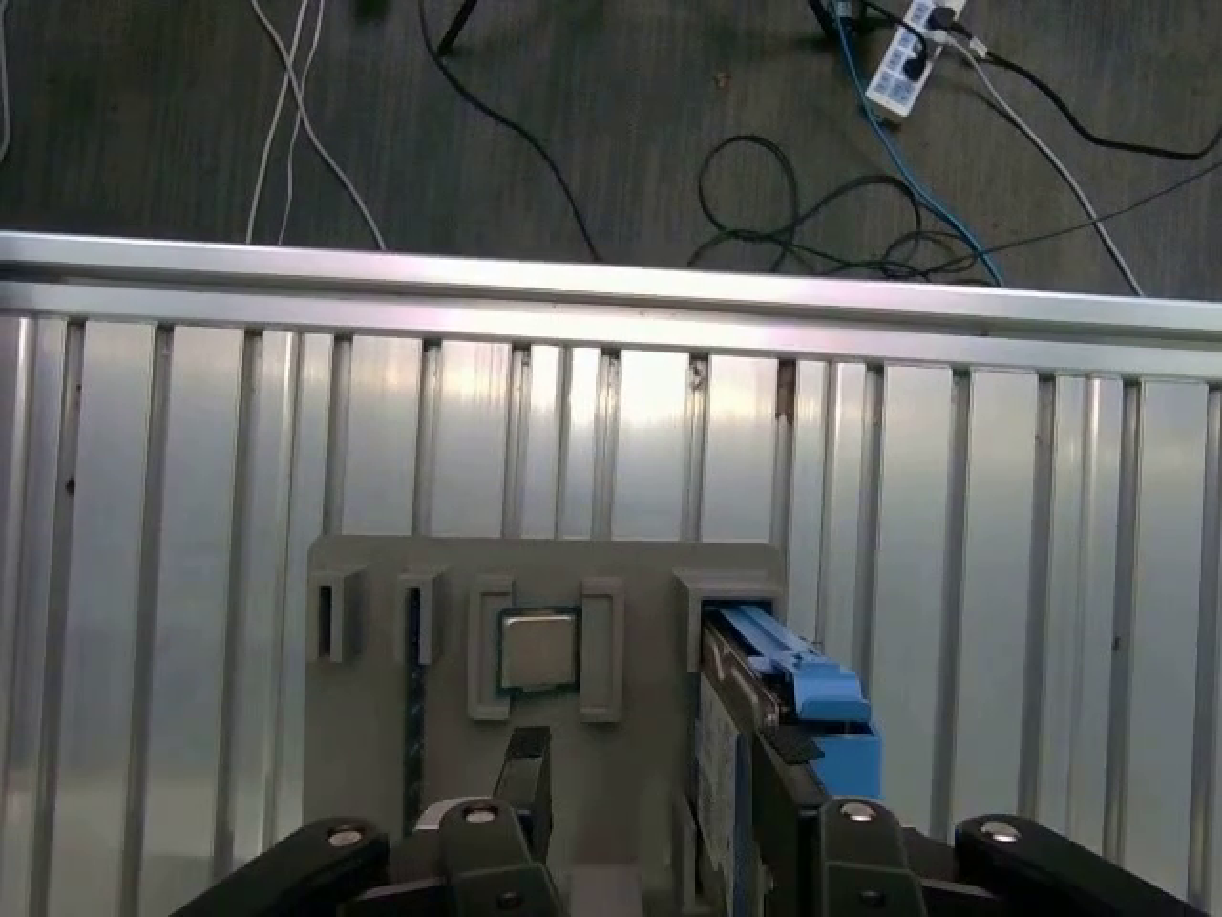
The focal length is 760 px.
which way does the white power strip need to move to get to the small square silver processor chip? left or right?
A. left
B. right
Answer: A. left
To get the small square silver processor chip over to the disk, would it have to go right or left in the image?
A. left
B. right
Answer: B. right
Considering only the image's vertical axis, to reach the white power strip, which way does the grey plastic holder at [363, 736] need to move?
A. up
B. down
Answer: A. up
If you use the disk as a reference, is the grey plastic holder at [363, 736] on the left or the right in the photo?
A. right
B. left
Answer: B. left
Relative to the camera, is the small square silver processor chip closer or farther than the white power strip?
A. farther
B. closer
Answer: B. closer
